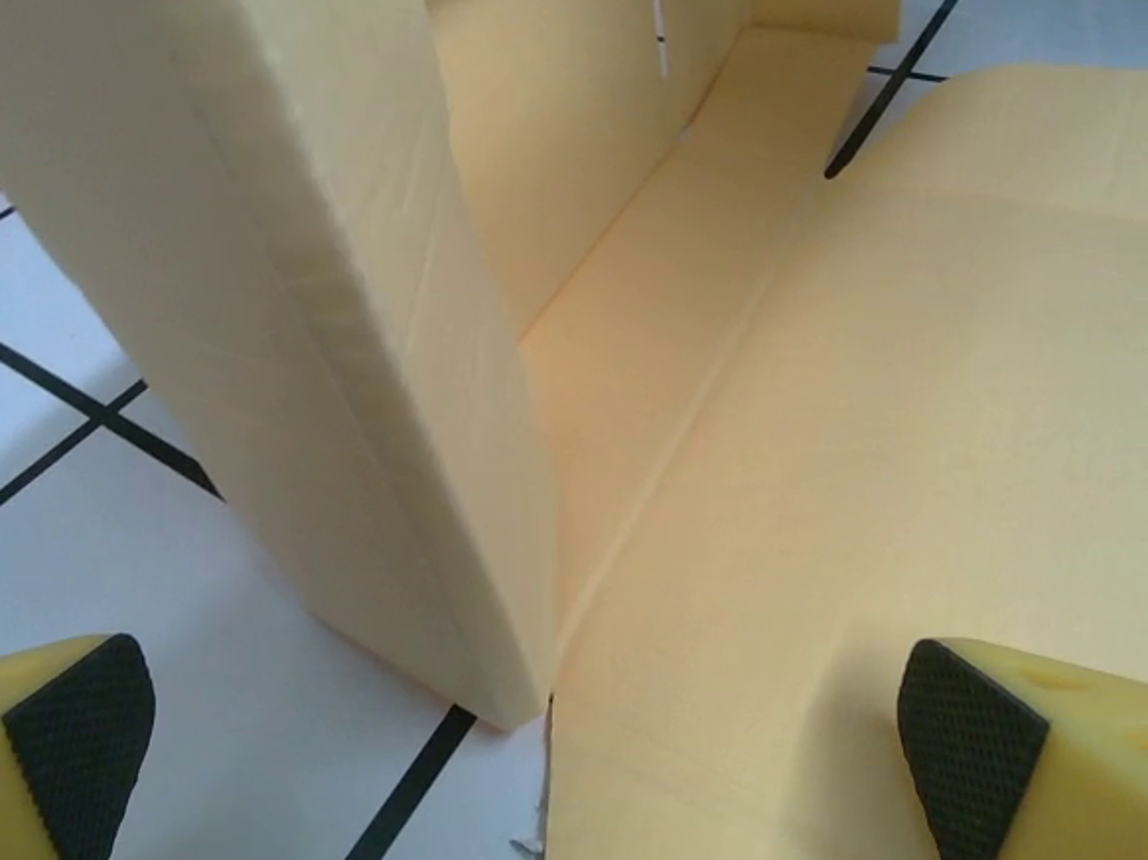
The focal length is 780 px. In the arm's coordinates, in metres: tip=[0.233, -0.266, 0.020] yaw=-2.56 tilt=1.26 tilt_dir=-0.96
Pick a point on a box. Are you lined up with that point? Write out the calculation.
Box: pixel (833, 407)
Where the gripper would land if lowered straight down: (524, 675)
Gap right in the image ≈ 0.053 m
Gap up in the image ≈ 0.053 m
Image right, in the arm's axes = (cos(yaw), sin(yaw)) = (cos(-2.56), sin(-2.56)) = (-0.836, -0.549)
Image up, in the arm's axes = (-sin(yaw), cos(yaw)) = (0.549, -0.836)
Move = gap right × image right + gap up × image up = 0.053 × (-0.836, -0.549) + 0.053 × (0.549, -0.836) = (-0.015, -0.073) m
Goal = tip + move = (0.233, -0.266) + (-0.015, -0.073) = (0.218, -0.339) m
Distance to move = √((-0.015)² + (-0.073)²) = 0.075 m
Lined up (within 0.02 m)? 0.075 ≥ 0.02, so no
